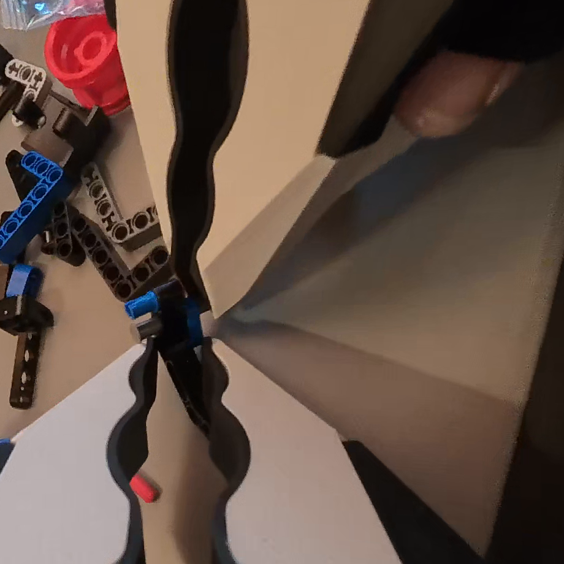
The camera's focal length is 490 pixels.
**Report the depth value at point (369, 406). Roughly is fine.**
approx. 14 cm

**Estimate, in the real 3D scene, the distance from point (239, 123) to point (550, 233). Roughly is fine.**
approx. 9 cm

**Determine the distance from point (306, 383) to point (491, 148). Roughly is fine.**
approx. 8 cm

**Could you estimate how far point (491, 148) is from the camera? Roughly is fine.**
approx. 15 cm

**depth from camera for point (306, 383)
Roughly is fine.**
approx. 14 cm

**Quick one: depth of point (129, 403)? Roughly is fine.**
approx. 10 cm

